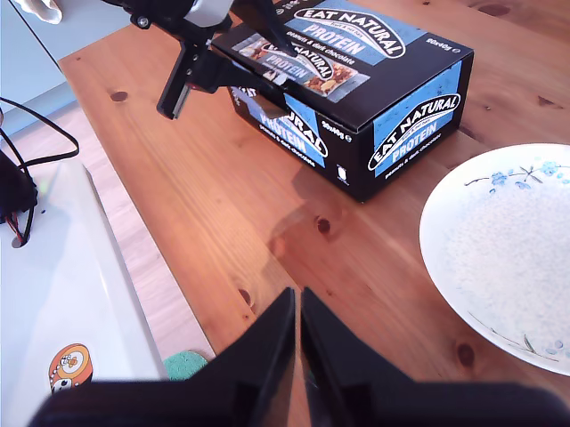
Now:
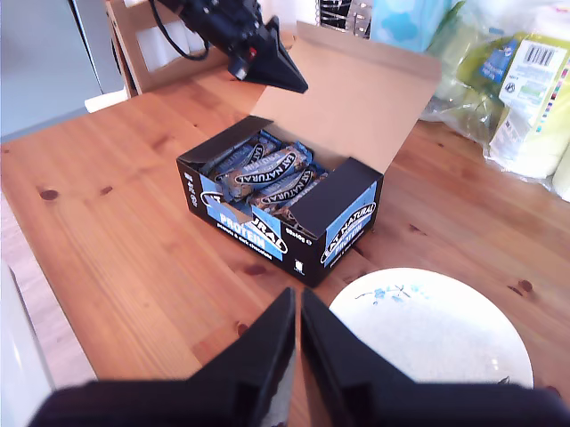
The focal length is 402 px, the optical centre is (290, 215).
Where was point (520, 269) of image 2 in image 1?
out of view
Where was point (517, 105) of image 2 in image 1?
out of view
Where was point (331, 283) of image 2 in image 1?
[432, 172]
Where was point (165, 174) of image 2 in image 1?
hidden
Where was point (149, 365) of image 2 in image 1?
[223, 260]
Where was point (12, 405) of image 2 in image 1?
[89, 298]
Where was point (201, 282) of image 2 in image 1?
[276, 176]
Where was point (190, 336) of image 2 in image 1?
[265, 232]
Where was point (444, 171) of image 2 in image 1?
out of view
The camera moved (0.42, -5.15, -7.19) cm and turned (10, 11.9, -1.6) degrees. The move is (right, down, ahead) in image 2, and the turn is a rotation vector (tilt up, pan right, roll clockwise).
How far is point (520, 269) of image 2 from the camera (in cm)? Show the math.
Same point in image 1: out of view, so can't triangulate
Depth ≈ 50.0 cm
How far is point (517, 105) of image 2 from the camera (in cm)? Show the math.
Same point in image 1: out of view, so can't triangulate
Depth ≈ 54.8 cm
